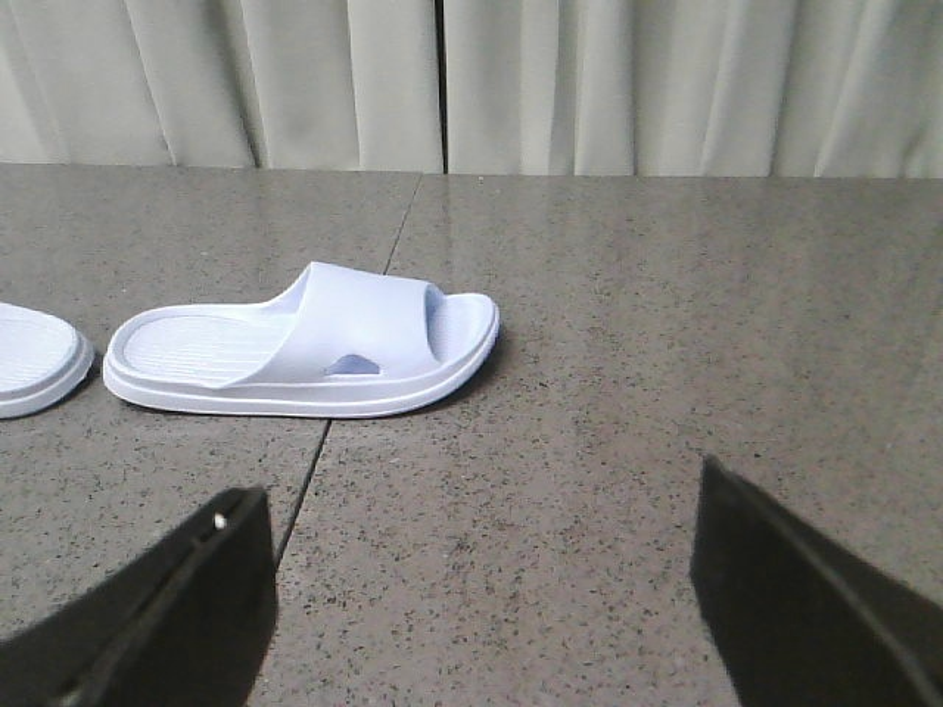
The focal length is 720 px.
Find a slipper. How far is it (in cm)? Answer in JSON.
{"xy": [351, 342], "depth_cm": 41.6}
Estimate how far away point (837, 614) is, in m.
0.075
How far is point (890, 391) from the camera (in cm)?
43.8
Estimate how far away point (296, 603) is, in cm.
31.9
